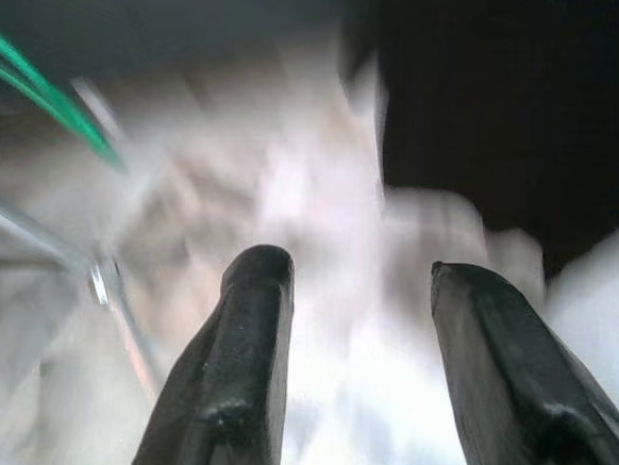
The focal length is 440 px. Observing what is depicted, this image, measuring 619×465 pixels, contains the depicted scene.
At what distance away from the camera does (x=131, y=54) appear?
1.000 m

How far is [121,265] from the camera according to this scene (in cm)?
102.7

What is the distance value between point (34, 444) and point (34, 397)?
9.0 centimetres

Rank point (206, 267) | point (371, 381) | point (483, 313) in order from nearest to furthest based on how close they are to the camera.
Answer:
point (483, 313), point (371, 381), point (206, 267)

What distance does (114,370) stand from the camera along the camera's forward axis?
0.897m

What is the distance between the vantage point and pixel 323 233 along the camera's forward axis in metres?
0.949

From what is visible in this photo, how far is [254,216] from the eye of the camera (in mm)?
1014

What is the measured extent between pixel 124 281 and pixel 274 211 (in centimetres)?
37.6

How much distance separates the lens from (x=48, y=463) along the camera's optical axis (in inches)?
33.40

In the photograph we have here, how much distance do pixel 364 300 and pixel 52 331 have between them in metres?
0.688

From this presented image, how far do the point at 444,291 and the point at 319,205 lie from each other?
0.898m

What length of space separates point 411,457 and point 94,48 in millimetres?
1052

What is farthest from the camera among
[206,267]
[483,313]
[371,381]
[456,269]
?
[206,267]

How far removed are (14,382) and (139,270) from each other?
333mm

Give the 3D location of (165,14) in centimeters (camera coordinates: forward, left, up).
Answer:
(92.4, 30.7, 46.5)

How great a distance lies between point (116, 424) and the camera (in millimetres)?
849

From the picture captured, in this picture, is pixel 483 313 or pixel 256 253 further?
pixel 256 253

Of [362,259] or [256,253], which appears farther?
[362,259]

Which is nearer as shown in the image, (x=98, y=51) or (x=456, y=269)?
(x=456, y=269)

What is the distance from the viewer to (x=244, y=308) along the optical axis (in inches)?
2.76

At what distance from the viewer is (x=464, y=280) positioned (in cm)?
8.3

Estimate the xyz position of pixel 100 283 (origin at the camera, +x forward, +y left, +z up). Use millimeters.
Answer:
(1008, 478, -116)

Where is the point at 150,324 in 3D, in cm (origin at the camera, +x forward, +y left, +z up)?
(93.2, 33.7, -19.3)
